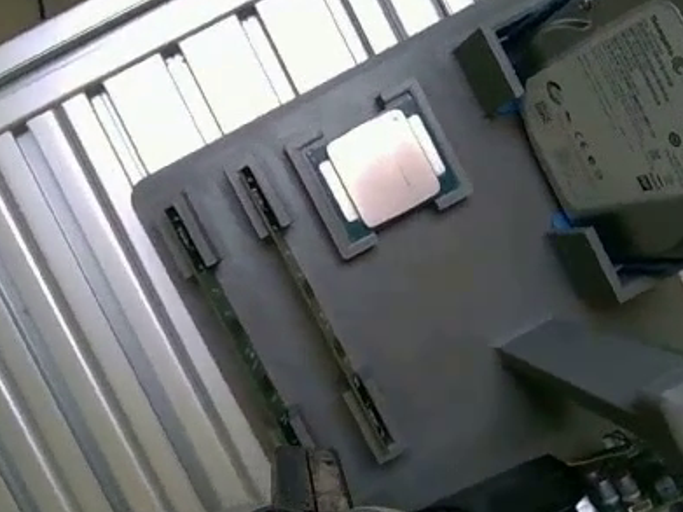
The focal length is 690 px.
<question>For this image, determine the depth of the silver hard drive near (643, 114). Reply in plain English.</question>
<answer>8.8 inches from the camera.</answer>
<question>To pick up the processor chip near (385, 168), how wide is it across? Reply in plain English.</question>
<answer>Close to 1.9 inches.</answer>
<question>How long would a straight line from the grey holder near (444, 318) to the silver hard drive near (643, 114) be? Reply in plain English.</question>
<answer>4.9 inches</answer>
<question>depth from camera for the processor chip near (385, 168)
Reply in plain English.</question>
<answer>It's 11.8 inches away.</answer>
